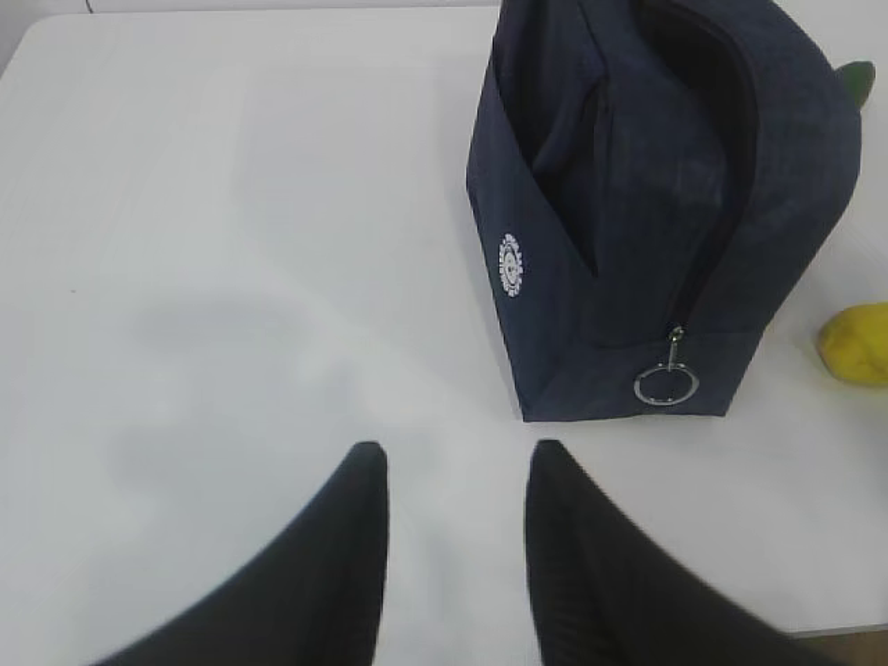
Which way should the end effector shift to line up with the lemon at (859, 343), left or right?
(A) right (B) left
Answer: (A)
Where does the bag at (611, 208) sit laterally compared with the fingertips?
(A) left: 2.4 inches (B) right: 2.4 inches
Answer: (B)
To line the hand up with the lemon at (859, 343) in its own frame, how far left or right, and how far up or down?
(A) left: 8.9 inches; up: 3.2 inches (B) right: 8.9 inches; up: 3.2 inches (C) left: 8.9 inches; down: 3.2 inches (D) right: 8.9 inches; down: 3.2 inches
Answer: (D)
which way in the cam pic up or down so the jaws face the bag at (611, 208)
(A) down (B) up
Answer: (B)
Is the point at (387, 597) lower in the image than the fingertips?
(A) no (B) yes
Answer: (B)
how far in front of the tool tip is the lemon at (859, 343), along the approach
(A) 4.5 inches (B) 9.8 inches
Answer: (B)
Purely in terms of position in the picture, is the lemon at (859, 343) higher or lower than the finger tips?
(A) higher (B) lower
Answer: (A)
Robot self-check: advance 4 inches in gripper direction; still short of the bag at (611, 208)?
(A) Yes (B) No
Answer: (A)
